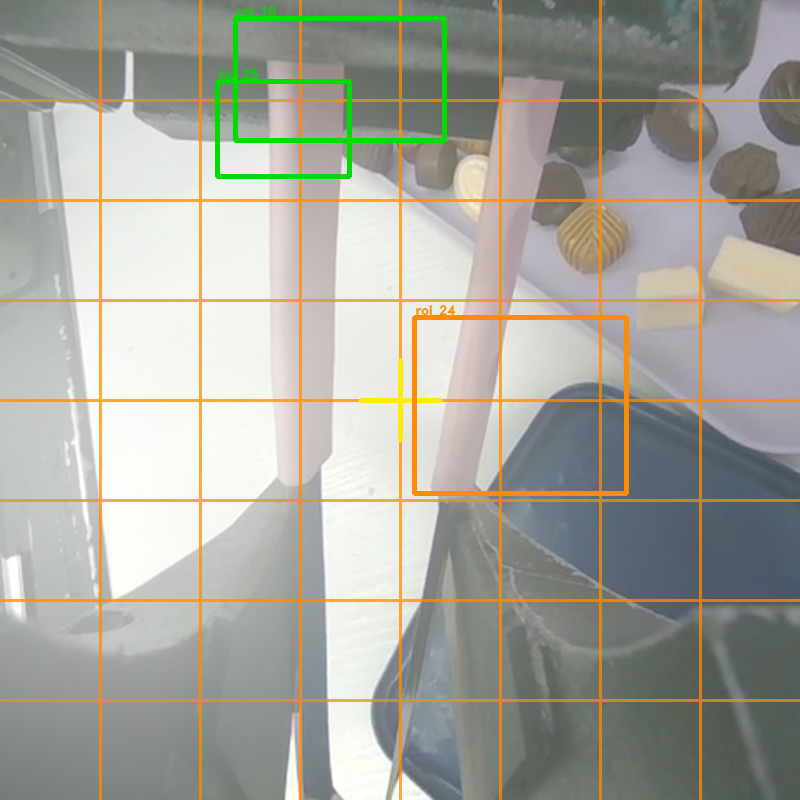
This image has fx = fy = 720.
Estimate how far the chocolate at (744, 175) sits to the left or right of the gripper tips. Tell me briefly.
Just about 15.8 cm right.
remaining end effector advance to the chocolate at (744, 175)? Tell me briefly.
Still 18.8 cm.
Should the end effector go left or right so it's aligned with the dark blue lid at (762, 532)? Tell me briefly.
Confirmed: right.
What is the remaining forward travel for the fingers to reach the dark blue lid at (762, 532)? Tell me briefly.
Approx. 6.0 cm.
